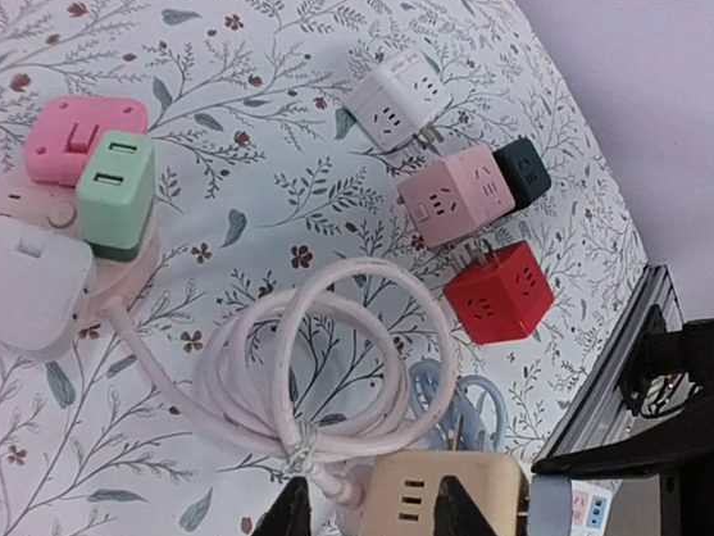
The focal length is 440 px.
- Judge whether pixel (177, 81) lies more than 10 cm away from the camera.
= yes
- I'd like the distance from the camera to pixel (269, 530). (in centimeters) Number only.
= 6.9
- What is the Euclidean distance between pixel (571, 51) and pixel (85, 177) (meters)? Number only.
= 0.714
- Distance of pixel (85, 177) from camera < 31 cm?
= yes
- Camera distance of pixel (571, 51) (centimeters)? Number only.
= 59.7
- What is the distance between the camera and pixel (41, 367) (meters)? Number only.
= 0.196
